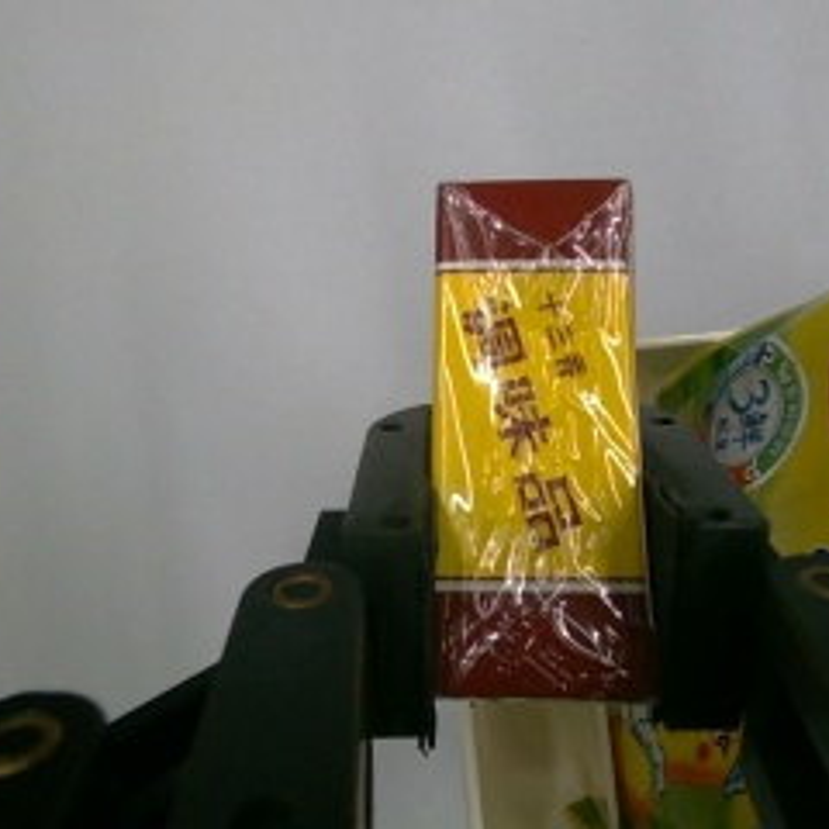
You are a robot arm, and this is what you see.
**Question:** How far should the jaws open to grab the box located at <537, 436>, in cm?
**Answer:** About 2.4 centimeters

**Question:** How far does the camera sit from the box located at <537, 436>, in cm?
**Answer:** About 8.9 centimeters

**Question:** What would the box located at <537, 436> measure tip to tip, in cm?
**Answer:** About 6.2 centimeters

